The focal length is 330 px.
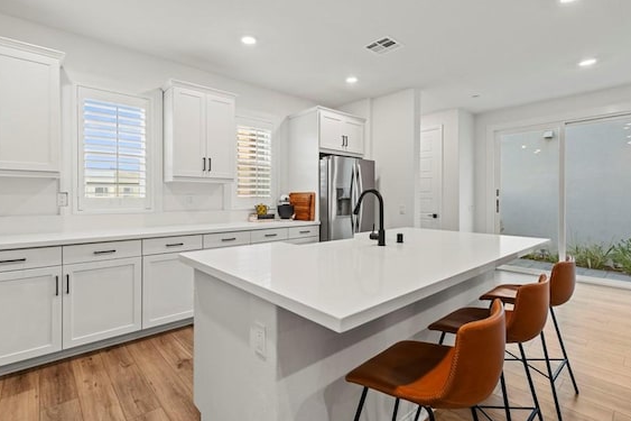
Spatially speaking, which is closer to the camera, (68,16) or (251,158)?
(68,16)

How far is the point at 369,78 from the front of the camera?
4.08 m

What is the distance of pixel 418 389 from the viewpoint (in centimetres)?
109

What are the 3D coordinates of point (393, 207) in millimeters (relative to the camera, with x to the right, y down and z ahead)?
(1107, -51, 4746)

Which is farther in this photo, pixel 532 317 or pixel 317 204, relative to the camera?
pixel 317 204

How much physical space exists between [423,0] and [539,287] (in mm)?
2158

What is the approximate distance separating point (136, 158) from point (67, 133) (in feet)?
1.95

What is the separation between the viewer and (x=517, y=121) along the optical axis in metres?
5.46

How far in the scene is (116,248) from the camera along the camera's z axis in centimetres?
266

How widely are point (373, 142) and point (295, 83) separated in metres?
1.43

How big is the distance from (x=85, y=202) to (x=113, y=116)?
0.87m

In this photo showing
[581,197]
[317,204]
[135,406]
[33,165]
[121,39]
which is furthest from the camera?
[581,197]

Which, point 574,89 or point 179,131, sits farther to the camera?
point 574,89

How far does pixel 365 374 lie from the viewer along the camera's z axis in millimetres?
1194

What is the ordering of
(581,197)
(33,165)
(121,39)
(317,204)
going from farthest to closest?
(581,197), (317,204), (121,39), (33,165)

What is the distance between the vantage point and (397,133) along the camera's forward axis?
461cm

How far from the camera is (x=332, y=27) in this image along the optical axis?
287cm

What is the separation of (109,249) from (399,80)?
3664 millimetres

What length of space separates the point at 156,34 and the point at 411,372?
10.8ft

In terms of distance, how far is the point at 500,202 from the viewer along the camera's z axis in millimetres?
5774

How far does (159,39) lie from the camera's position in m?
3.05

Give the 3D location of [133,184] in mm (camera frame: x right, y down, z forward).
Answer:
(-1837, -262, 3313)

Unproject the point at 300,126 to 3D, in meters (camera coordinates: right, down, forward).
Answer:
(-0.20, -1.14, 4.49)
